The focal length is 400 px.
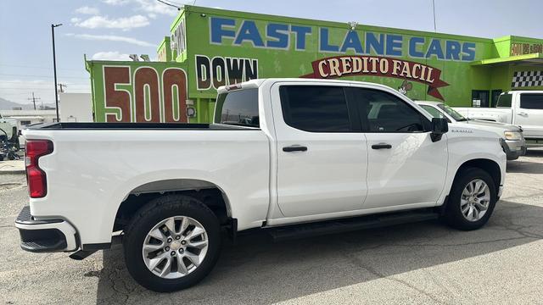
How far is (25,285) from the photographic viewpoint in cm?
359

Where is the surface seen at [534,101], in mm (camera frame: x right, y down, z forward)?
(8209, -1599, 12484)

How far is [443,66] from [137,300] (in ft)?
46.2

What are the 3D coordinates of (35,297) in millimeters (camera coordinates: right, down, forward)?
(-1981, 1220, 3359)

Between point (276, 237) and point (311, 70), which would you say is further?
point (311, 70)

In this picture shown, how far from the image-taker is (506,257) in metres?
4.12

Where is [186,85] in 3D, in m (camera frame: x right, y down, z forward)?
(-2.34, -1.85, 11.00)

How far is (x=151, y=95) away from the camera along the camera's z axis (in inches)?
428

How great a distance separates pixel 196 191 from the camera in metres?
3.69

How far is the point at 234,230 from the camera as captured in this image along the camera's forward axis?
3.66m

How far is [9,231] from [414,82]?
12.6m

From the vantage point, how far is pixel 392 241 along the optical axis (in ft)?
15.4

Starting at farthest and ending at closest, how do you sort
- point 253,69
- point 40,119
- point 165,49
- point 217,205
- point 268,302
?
point 40,119 > point 165,49 > point 253,69 > point 217,205 > point 268,302

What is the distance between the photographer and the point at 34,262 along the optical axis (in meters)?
4.19

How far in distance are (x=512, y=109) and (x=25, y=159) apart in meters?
13.3

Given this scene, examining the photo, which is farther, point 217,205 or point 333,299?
point 217,205

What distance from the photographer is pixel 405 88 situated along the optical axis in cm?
1381

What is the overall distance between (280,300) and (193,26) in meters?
9.01

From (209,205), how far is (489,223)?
3.85 meters

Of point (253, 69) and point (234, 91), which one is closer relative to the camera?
point (234, 91)

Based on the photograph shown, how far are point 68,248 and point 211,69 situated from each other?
28.3 feet

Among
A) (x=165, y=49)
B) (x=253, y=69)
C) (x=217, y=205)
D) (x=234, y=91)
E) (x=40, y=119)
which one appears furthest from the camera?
(x=40, y=119)

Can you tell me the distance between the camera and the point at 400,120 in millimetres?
4445
